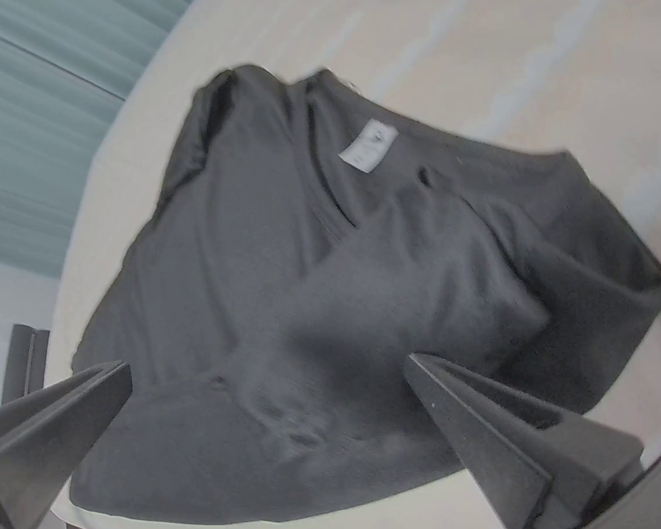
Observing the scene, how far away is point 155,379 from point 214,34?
1.891 feet

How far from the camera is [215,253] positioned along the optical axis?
232 mm

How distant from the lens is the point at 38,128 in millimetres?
990

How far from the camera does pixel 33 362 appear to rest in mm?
1341

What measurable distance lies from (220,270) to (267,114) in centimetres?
13.2

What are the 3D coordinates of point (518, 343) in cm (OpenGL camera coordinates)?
(6.9, -3.0, -10.5)

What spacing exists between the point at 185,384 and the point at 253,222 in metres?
0.137

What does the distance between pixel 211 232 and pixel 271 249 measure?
0.082 metres

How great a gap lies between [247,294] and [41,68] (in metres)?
1.685

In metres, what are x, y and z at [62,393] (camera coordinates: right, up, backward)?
(-0.065, -0.037, -0.055)

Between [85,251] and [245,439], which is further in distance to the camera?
[85,251]

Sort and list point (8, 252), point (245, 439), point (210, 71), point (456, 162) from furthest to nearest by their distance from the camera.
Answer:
point (8, 252) > point (210, 71) > point (245, 439) > point (456, 162)

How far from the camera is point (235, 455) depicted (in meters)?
0.165

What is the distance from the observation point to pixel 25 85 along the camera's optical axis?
0.798m

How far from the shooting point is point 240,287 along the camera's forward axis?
0.670ft

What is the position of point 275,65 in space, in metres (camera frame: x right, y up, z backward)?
(-0.048, 0.202, -0.260)

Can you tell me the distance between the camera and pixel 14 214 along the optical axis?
124.5 centimetres

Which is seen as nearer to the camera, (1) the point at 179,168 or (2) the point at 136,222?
(1) the point at 179,168

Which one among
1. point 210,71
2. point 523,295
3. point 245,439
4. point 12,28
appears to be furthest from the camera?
point 12,28

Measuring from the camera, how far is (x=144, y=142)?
50.1cm

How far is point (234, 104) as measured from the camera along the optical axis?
0.891ft

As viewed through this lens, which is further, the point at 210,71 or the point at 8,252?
the point at 8,252

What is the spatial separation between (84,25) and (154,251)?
142.5 centimetres
